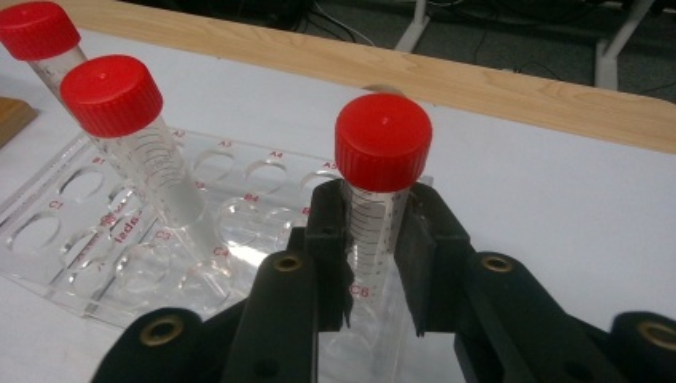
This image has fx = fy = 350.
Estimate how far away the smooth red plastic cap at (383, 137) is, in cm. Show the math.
Real size: about 1.8 cm
Opposite edges: (383, 94), (383, 192)
Apparent size = 192 - 94 = 98 px
Distance from the camera = focal length * real size / apparent size = 350 * 1.8 / 98 = 6.4 cm
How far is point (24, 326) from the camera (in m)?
0.176
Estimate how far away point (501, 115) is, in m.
0.291
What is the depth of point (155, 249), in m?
0.123
